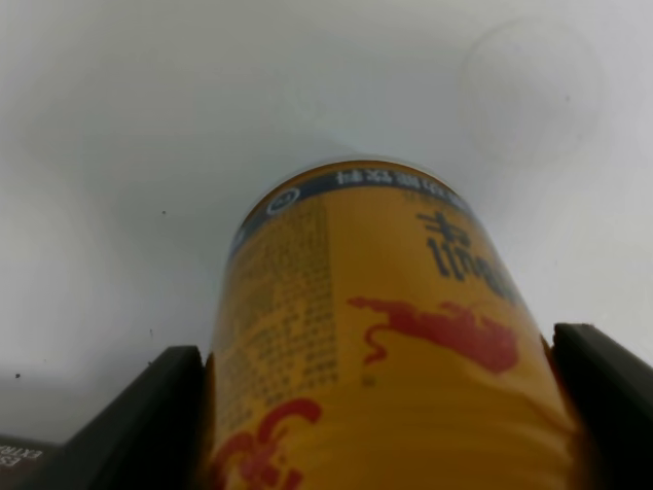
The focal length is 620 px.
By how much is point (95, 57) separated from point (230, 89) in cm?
3.8

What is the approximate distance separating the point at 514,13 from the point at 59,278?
14.6cm

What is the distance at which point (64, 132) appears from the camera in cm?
17.7

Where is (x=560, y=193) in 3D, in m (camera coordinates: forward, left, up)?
(0.176, -0.065, 0.014)

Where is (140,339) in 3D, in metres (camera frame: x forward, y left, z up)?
(0.178, 0.052, -0.027)

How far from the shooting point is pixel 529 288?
17.8 centimetres

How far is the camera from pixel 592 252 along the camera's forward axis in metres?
0.177

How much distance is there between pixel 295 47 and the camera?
17.6 centimetres

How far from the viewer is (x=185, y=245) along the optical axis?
0.585ft

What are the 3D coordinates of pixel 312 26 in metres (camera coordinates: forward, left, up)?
(0.176, 0.004, 0.061)

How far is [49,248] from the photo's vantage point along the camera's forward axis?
0.178 metres

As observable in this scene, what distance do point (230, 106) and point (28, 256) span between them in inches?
2.79

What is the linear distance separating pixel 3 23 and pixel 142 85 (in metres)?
0.041

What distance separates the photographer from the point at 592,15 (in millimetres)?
173

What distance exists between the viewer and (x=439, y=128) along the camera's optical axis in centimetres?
17.7

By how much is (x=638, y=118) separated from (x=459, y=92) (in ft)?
0.162

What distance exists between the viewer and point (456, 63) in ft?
0.577
